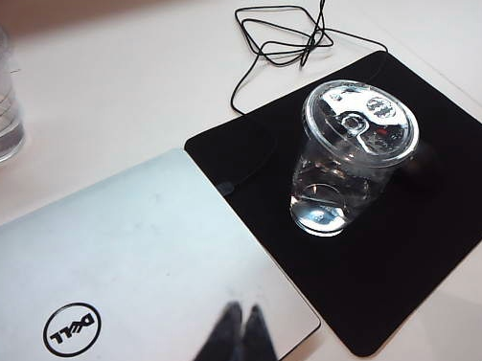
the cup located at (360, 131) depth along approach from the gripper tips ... 24.4 cm.
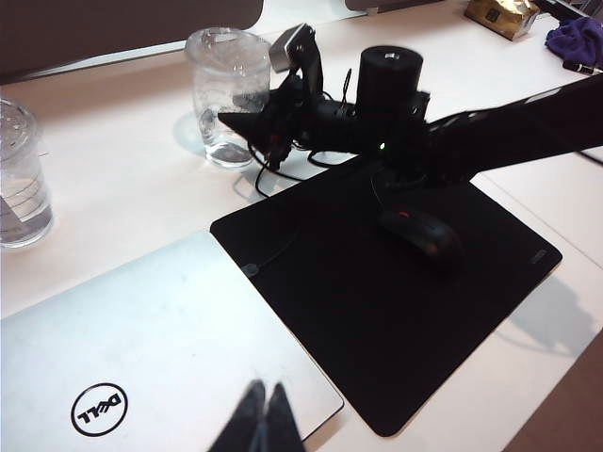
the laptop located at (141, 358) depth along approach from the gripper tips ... 20.1 cm.
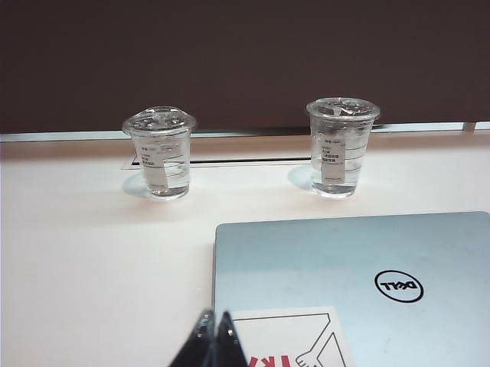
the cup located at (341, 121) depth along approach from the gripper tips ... 36.1 cm.
